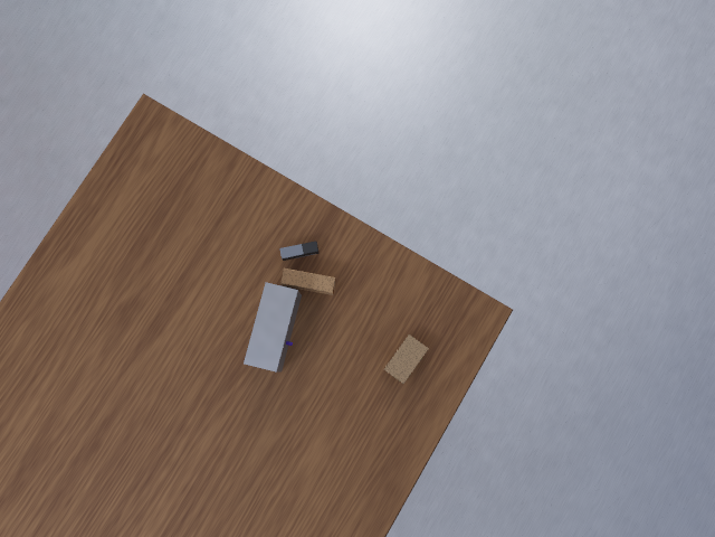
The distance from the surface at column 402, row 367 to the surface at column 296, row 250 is 22.8 centimetres.
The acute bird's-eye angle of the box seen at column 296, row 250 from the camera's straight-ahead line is 78°.
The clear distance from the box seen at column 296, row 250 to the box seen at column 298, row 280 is 1.6 centimetres.
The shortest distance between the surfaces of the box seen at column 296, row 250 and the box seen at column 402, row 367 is 17.8 centimetres.
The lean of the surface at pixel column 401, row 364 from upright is 90°.
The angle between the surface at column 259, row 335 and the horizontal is 0°.
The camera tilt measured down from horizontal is 81°.
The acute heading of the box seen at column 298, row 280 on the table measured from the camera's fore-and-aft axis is 80°.
